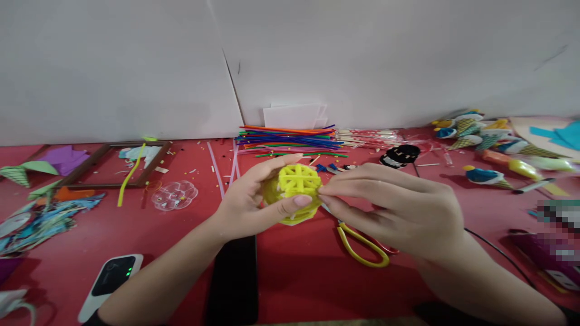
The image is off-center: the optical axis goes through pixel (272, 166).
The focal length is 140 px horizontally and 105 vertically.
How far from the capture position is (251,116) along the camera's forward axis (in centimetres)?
45.0

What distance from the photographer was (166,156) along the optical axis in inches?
18.59

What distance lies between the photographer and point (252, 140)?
18.60 inches

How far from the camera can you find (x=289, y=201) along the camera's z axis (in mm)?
131

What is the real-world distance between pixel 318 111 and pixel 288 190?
402 mm

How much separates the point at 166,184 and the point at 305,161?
0.405 m

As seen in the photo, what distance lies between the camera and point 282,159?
6.04 inches

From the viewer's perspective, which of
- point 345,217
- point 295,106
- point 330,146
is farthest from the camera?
point 330,146

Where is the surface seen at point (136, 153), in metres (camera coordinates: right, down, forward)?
(-0.456, -0.056, 0.477)

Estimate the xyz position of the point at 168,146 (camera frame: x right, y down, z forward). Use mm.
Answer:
(-360, -87, 495)

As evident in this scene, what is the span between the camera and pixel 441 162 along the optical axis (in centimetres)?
43.1

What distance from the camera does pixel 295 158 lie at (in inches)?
6.09

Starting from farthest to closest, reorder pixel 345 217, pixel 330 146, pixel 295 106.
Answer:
pixel 330 146
pixel 295 106
pixel 345 217

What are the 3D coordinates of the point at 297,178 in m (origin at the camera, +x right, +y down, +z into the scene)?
(0.026, 0.017, 0.145)

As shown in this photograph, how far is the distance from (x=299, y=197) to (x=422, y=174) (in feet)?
1.624

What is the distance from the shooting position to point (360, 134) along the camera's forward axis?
50.1cm

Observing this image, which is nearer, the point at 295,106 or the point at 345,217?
the point at 345,217

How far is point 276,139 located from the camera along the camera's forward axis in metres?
0.469

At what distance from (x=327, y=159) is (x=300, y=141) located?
0.379ft

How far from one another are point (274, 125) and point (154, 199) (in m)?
0.427

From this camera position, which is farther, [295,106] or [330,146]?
[330,146]

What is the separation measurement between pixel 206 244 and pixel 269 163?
0.136 metres
